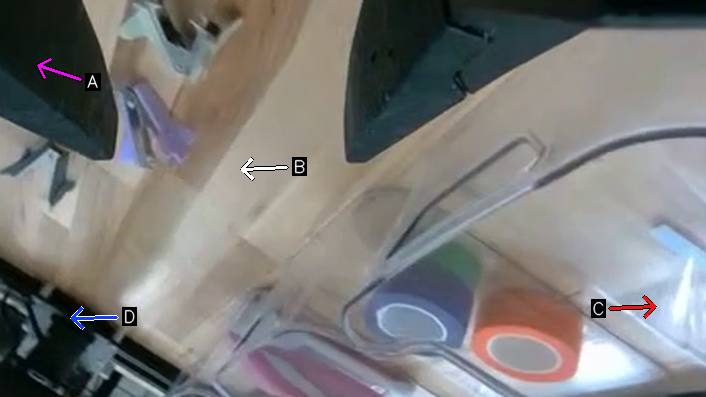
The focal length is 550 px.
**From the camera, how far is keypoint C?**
32.0 centimeters.

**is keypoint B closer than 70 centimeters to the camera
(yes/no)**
Yes.

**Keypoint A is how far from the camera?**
7.4 centimeters.

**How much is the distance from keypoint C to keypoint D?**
62.2 centimeters.

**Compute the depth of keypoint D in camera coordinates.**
64.8 centimeters.

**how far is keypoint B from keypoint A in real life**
27.8 centimeters.

